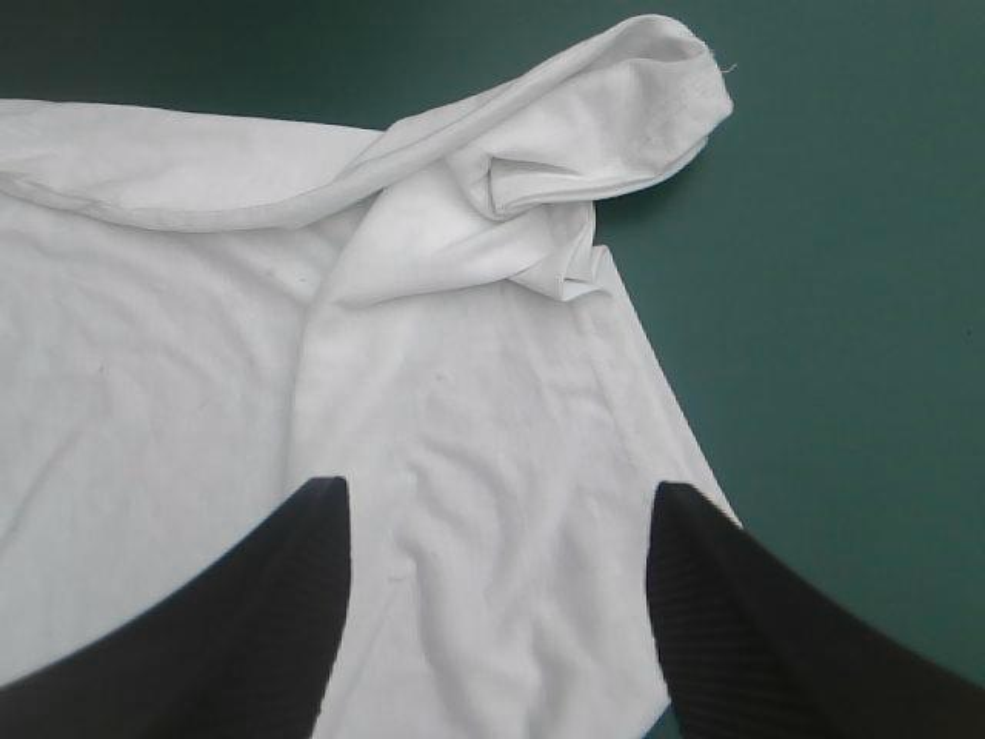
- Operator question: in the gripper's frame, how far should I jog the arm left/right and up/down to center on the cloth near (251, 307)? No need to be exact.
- Left 11 cm and down 4 cm.
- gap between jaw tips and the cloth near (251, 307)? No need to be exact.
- Approximately 26 cm.
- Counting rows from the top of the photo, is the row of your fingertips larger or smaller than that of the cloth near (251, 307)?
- Larger.
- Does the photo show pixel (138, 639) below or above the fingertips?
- Below.
